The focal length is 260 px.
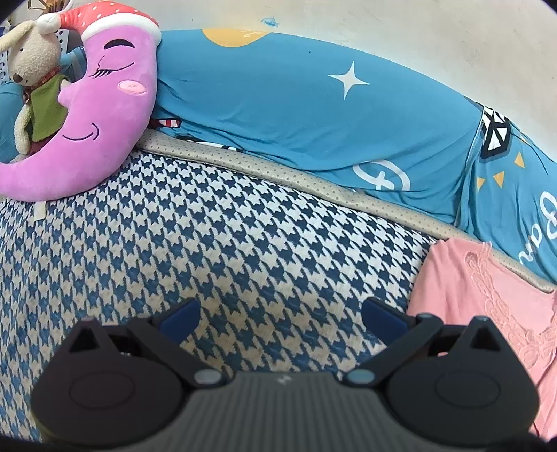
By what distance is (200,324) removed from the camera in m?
0.191

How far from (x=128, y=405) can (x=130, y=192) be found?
0.937 feet

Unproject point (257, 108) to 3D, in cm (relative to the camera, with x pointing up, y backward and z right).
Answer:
(17.0, -30.7, -3.4)

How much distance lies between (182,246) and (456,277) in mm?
288

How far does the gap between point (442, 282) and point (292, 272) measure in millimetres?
156

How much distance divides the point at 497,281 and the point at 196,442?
365mm

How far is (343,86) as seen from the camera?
10.42 inches

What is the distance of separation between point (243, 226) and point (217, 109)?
187mm

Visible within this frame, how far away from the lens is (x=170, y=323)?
0.335ft

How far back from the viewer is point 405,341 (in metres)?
0.072

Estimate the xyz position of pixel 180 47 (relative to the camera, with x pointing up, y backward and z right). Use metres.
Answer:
(0.288, -0.287, -0.156)

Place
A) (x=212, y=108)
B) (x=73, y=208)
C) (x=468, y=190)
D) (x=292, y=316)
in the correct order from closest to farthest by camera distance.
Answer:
(x=292, y=316) < (x=73, y=208) < (x=468, y=190) < (x=212, y=108)

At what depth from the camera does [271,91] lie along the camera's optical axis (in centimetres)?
29.1

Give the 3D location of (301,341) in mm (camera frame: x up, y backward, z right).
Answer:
(-83, -196, 14)

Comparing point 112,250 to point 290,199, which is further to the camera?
point 290,199

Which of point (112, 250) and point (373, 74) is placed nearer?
point (112, 250)

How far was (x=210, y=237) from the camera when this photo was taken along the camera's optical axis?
24.4 cm

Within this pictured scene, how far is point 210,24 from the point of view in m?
0.318

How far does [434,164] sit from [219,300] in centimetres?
28.4

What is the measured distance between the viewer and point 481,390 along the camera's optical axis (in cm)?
4.2

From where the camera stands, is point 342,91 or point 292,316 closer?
point 292,316

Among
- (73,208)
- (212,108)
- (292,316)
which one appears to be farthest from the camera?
(212,108)

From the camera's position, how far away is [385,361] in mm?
63
